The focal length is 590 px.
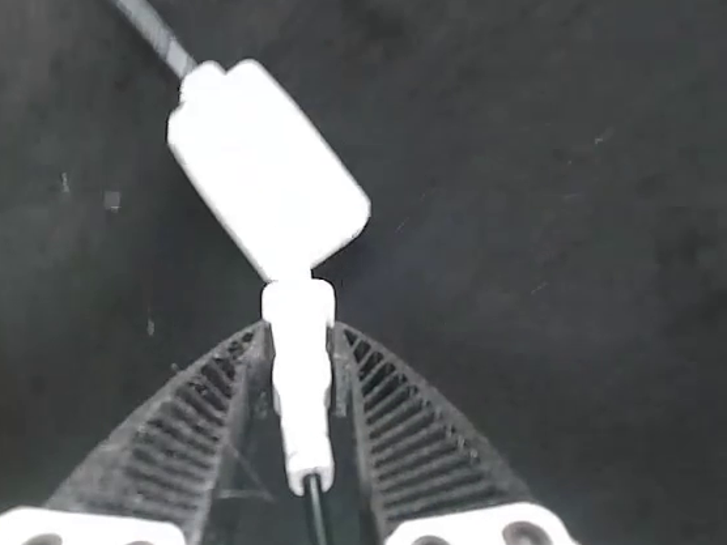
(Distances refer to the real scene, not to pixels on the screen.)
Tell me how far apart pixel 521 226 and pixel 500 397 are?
0.046 meters

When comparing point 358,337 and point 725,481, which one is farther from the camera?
point 725,481

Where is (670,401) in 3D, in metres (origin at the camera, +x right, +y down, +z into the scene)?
(0.080, 0.034, 0.162)

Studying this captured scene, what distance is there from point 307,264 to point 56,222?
72 mm

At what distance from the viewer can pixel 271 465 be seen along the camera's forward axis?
0.156 meters

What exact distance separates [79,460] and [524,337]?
0.124 meters

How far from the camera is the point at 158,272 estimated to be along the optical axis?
0.514 ft

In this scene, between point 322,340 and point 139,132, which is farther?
point 139,132

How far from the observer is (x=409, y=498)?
0.084m

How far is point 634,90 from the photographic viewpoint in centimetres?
16.0

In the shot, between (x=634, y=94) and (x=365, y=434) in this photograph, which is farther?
(x=634, y=94)

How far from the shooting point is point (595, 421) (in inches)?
6.35

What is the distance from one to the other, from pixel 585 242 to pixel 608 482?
6.4cm

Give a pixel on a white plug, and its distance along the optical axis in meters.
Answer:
[298,408], 0.117 meters

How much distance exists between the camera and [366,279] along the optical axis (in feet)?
0.521

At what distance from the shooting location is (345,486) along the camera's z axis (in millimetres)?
156

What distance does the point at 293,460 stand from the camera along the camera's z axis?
11.3 centimetres

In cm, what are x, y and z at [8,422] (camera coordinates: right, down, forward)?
(-9.5, 4.0, 15.7)

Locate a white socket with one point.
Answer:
[266, 173]

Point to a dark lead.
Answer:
[139, 16]
